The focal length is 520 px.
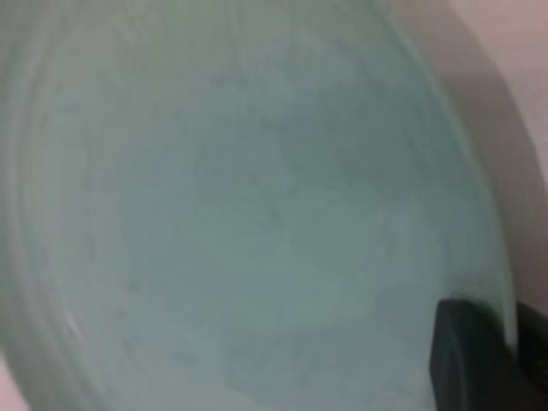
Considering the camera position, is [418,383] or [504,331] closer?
[504,331]

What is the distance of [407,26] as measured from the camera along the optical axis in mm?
132

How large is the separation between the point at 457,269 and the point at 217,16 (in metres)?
0.099

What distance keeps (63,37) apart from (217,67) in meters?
0.069

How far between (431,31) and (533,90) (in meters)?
0.028

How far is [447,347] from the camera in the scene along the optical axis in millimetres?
103

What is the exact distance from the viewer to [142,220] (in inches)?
7.52

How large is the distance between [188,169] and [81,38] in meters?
0.064

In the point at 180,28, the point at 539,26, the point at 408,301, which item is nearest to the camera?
the point at 539,26

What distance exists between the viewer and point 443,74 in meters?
0.130

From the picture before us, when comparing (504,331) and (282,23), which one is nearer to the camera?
(504,331)

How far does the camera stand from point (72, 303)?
8.77 inches

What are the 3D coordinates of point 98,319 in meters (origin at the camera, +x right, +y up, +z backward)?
(-0.070, -0.045, -0.216)

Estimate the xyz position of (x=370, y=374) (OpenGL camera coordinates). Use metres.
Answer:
(0.030, -0.048, -0.154)

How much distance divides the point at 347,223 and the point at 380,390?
5.0 cm

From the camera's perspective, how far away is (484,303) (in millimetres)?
127

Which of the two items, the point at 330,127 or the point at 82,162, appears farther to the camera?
the point at 82,162

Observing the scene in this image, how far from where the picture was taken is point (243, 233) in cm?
16.8

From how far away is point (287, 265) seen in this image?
0.529ft

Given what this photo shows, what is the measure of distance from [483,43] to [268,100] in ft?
0.198

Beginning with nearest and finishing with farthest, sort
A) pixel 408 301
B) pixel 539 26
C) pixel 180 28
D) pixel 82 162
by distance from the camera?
pixel 539 26
pixel 408 301
pixel 180 28
pixel 82 162

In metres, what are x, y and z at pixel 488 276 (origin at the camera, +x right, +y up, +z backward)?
(0.054, -0.016, -0.130)

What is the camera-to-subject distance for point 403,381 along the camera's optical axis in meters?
0.147
